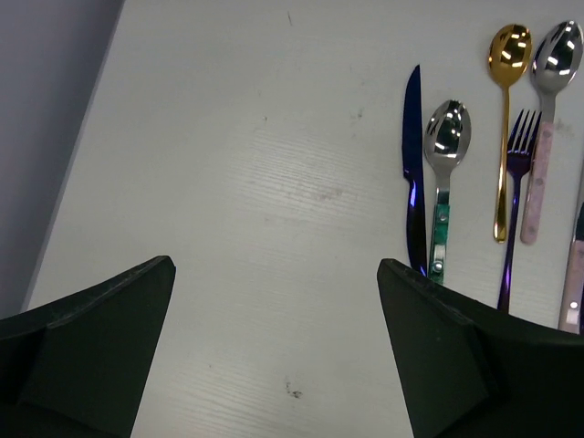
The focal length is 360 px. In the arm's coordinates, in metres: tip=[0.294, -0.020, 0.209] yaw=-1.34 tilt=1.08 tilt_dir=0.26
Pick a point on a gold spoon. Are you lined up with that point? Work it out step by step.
Gold spoon: at (509, 54)
Going straight down, the gripper lands at: (295, 281)
Gap right in the image ≈ 0.204 m
Gap up in the image ≈ 0.211 m
Image right, in the arm's axes = (cos(yaw), sin(yaw)) = (cos(-1.34), sin(-1.34)) = (0.229, -0.973)
Image up, in the arm's axes = (-sin(yaw), cos(yaw)) = (0.973, 0.229)
Move = gap right × image right + gap up × image up = 0.204 × (0.229, -0.973) + 0.211 × (0.973, 0.229) = (0.252, -0.150) m
Target = tip + move = (0.294, -0.020) + (0.252, -0.150) = (0.546, -0.170) m
Distance to move = √(0.252² + (-0.150)²) = 0.293 m
Lined up (within 0.02 m)? 0.293 ≥ 0.02, so no
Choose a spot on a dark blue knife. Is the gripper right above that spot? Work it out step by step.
Dark blue knife: at (412, 105)
Going straight down, the gripper lands at: (295, 281)
Gap right in the image ≈ 0.116 m
Gap up in the image ≈ 0.172 m
Image right, in the arm's axes = (cos(yaw), sin(yaw)) = (cos(-1.34), sin(-1.34)) = (0.229, -0.973)
Image up, in the arm's axes = (-sin(yaw), cos(yaw)) = (0.973, 0.229)
Move = gap right × image right + gap up × image up = 0.116 × (0.229, -0.973) + 0.172 × (0.973, 0.229) = (0.194, -0.073) m
Target = tip + move = (0.294, -0.020) + (0.194, -0.073) = (0.488, -0.093) m
Distance to move = √(0.194² + (-0.073)²) = 0.207 m
Lined up (within 0.02 m)? 0.207 ≥ 0.02, so no
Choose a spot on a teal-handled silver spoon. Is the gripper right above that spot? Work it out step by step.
Teal-handled silver spoon: at (447, 139)
Going straight down, the gripper lands at: (295, 281)
Gap right in the image ≈ 0.141 m
Gap up in the image ≈ 0.128 m
Image right, in the arm's axes = (cos(yaw), sin(yaw)) = (cos(-1.34), sin(-1.34)) = (0.229, -0.973)
Image up, in the arm's axes = (-sin(yaw), cos(yaw)) = (0.973, 0.229)
Move = gap right × image right + gap up × image up = 0.141 × (0.229, -0.973) + 0.128 × (0.973, 0.229) = (0.157, -0.108) m
Target = tip + move = (0.294, -0.020) + (0.157, -0.108) = (0.451, -0.128) m
Distance to move = √(0.157² + (-0.108)²) = 0.191 m
Lined up (within 0.02 m)? 0.191 ≥ 0.02, so no
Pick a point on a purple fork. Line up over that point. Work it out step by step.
Purple fork: at (522, 140)
Going straight down, the gripper lands at: (295, 281)
Gap right in the image ≈ 0.217 m
Gap up in the image ≈ 0.132 m
Image right, in the arm's axes = (cos(yaw), sin(yaw)) = (cos(-1.34), sin(-1.34)) = (0.229, -0.973)
Image up, in the arm's axes = (-sin(yaw), cos(yaw)) = (0.973, 0.229)
Move = gap right × image right + gap up × image up = 0.217 × (0.229, -0.973) + 0.132 × (0.973, 0.229) = (0.178, -0.181) m
Target = tip + move = (0.294, -0.020) + (0.178, -0.181) = (0.472, -0.201) m
Distance to move = √(0.178² + (-0.181)²) = 0.254 m
Lined up before the move (within 0.02 m)? 0.254 ≥ 0.02, so no
